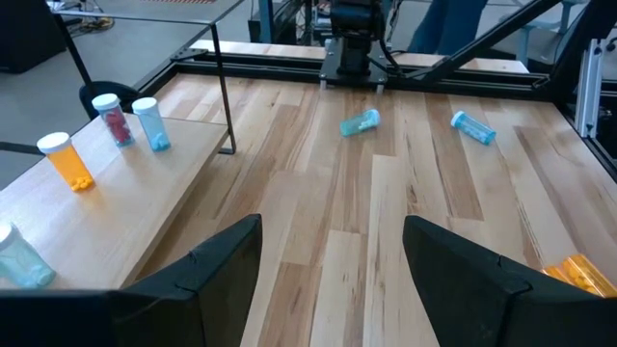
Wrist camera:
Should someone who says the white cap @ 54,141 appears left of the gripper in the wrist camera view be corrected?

No.

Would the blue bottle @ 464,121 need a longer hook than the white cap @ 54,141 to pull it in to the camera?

Yes.

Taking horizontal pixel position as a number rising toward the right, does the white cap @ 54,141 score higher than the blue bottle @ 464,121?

No.

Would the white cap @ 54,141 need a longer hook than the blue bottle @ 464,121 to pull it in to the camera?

No.

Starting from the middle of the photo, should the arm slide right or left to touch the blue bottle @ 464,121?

Right.

